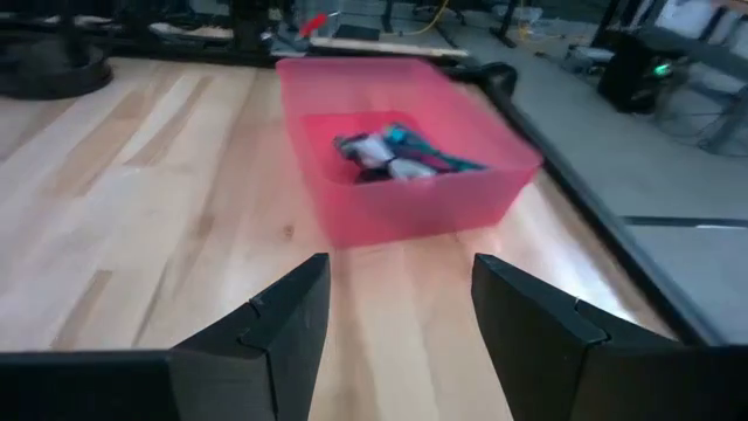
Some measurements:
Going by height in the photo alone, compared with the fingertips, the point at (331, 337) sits lower.
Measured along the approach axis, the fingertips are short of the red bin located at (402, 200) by 7 inches.
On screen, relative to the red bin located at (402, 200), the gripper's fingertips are lower.
